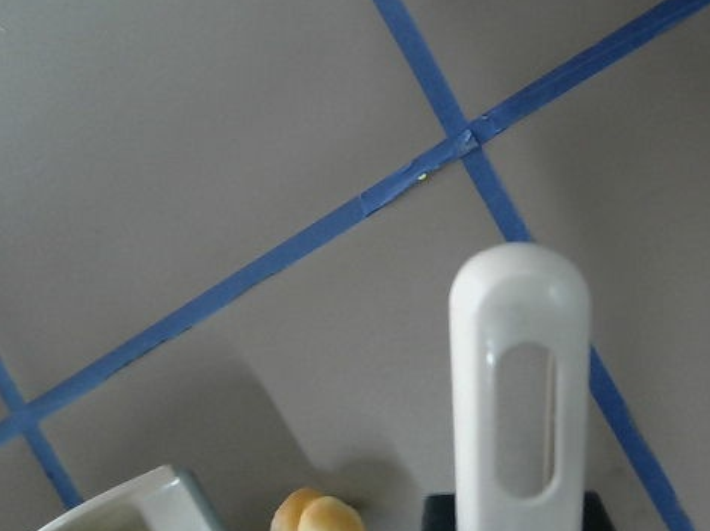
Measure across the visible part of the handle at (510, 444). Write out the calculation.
Physical size ≈ 2.5 cm
Endpoints: (455, 444), (583, 444)
Apparent size = 583 - 455 = 128 px
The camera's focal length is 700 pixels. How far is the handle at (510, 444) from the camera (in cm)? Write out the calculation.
Distance = focal length × physical size / apparent size = 700 × 2.5 / 128 = 13.7 cm
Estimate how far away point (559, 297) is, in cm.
13.1
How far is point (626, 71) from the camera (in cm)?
26.8
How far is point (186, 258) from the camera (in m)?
0.309
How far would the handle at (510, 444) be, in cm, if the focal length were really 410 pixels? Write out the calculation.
Distance = focal length × physical size / apparent size = 410 × 2.5 / 128 = 8.0 cm
